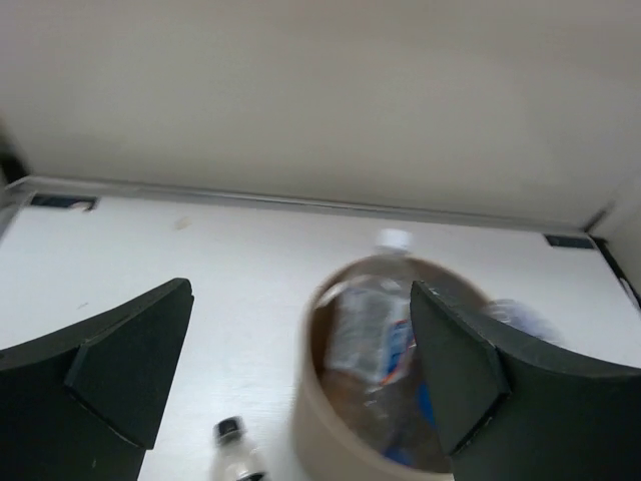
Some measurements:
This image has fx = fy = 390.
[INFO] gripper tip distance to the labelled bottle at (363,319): 19.1 centimetres.
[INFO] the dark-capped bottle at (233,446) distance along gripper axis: 2.1 centimetres.
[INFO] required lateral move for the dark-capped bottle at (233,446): Left.
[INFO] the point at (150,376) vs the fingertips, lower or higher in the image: Lower.
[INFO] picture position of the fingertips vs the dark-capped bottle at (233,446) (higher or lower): Higher.
